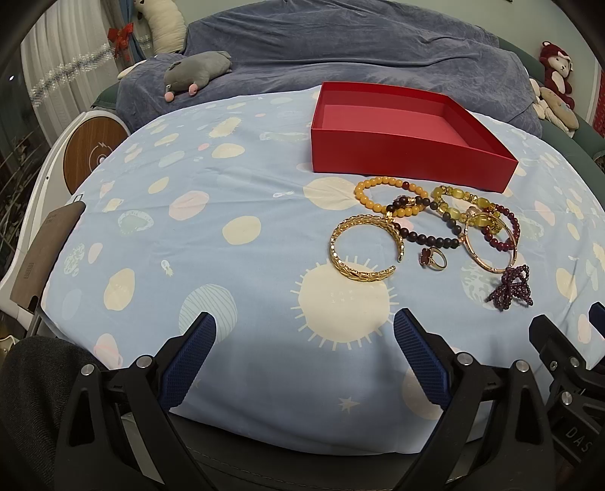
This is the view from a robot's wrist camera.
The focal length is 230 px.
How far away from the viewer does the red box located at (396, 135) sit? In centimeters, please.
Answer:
Roughly 18.5 cm.
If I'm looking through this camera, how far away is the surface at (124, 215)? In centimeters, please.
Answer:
Around 23.0 cm.
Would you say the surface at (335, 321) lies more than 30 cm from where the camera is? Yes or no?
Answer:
No
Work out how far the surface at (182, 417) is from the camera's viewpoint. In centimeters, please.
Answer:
10.5 cm, roughly.
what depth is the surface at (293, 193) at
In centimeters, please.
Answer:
Estimated at 21.8 cm.
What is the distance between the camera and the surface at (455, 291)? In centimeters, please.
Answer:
About 14.3 cm from the camera.
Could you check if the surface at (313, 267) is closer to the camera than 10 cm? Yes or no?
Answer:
No
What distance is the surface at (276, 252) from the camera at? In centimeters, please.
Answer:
17.8 cm from the camera.
